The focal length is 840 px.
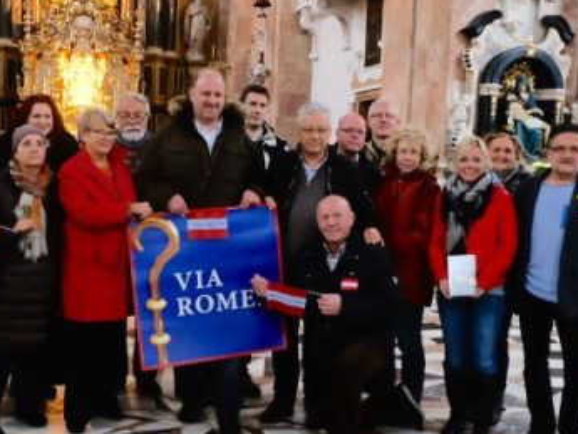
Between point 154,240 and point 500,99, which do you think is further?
point 500,99

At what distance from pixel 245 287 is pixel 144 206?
728 mm

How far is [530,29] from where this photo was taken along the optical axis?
1190 cm

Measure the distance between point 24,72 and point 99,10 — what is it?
3.03 m

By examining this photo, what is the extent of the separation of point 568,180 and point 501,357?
1.04 m

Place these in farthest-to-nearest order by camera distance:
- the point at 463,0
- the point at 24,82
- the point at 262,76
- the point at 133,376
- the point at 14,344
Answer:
the point at 24,82 → the point at 262,76 → the point at 463,0 → the point at 133,376 → the point at 14,344

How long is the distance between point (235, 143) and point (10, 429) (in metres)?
2.02

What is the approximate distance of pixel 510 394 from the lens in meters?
5.99

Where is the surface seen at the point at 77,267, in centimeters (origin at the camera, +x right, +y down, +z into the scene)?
(-111, 27, 438)

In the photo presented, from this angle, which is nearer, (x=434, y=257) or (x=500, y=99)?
(x=434, y=257)

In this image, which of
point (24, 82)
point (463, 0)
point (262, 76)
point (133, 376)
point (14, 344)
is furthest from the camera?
point (24, 82)

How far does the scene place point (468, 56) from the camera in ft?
37.7

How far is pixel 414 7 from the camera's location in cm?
1247

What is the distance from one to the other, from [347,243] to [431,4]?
8494 millimetres

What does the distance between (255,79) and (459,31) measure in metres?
8.78

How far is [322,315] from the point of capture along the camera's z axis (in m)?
4.45

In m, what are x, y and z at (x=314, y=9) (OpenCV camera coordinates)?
(0.52, -4.43, 18.16)

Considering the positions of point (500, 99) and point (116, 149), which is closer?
point (116, 149)

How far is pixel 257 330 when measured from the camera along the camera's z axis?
465 cm

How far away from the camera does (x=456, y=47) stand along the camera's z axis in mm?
11574

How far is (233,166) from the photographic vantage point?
465 centimetres

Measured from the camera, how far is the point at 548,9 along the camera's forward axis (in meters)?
12.1

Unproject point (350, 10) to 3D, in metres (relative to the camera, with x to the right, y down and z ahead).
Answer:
(1.25, -4.21, 17.46)
